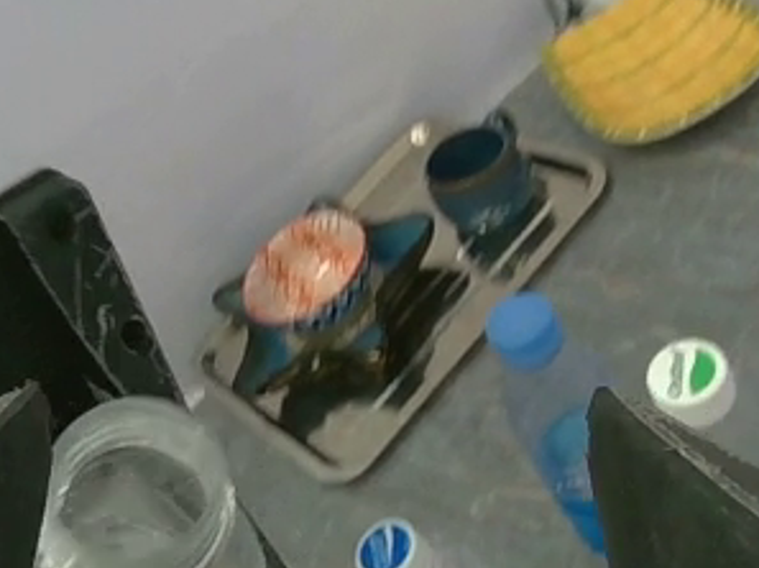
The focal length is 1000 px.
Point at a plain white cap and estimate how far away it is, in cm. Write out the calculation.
Location: (691, 374)
Edge pixels: (661, 350), (725, 413)
Apparent size = √((725 − 661)² + (413 − 350)²) = 90 px
Actual size ≈ 3.4 cm
Distance from the camera = focal length × actual size / apparent size = 1000 × 3.4 / 90 = 37.8 cm
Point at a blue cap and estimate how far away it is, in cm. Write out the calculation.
Location: (522, 323)
Edge pixels: (509, 301), (541, 365)
Apparent size = √((541 − 509)² + (365 − 301)²) = 72 px
Actual size ≈ 3.3 cm
Distance from the camera = focal length × actual size / apparent size = 1000 × 3.3 / 72 = 45.8 cm
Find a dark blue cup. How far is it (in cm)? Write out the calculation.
Location: (481, 180)
Edge pixels: (458, 132), (506, 228)
Apparent size = √((506 − 458)² + (228 − 132)²) = 107 px
Actual size ≈ 9.3 cm
Distance from the camera = focal length × actual size / apparent size = 1000 × 9.3 / 107 = 86.9 cm
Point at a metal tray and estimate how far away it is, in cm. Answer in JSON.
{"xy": [341, 438], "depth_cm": 77.7}
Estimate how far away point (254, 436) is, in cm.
82.8
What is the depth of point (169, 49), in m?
0.84
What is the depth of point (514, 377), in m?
0.48
